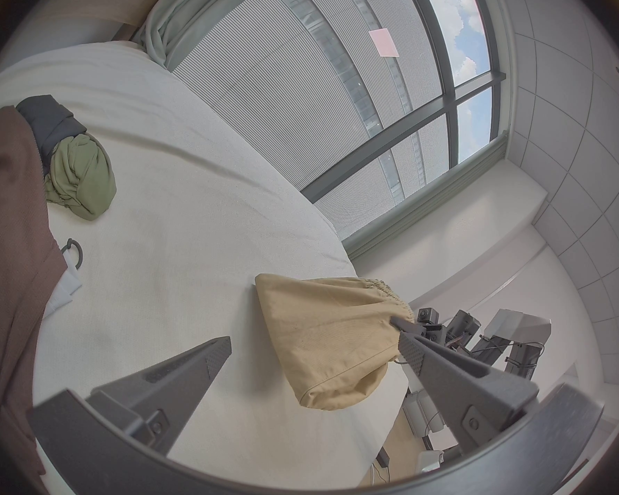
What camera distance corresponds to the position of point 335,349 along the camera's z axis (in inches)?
7.63

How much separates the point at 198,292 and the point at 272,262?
23.7 cm

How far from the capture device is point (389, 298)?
29.1cm

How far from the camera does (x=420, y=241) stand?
75.02 inches

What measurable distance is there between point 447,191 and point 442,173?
0.236 m

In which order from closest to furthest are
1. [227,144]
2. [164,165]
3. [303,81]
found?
1. [164,165]
2. [227,144]
3. [303,81]

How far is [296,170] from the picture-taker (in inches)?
53.89

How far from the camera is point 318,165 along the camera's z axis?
1.394 m

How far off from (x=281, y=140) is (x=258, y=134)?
170 millimetres

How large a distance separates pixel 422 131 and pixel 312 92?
3.439 feet

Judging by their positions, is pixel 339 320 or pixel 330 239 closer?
pixel 339 320

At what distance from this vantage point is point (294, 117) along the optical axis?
1041 millimetres

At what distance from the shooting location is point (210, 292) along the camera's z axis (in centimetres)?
25.8

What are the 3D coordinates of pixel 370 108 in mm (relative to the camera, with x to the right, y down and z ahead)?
(455, -1048, 1107)

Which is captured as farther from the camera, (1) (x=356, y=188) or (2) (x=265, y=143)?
(1) (x=356, y=188)

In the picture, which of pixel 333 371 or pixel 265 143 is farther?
pixel 265 143

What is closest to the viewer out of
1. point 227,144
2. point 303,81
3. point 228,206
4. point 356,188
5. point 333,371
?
point 333,371

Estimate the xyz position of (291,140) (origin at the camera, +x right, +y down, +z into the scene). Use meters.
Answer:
(-0.132, -0.757, 1.165)

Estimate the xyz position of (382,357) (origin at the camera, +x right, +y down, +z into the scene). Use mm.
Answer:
(88, 133, 186)

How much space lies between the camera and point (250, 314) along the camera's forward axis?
0.993ft

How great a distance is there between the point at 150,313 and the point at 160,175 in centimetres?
26.5

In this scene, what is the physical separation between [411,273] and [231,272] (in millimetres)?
2040

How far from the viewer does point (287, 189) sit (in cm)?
105.6
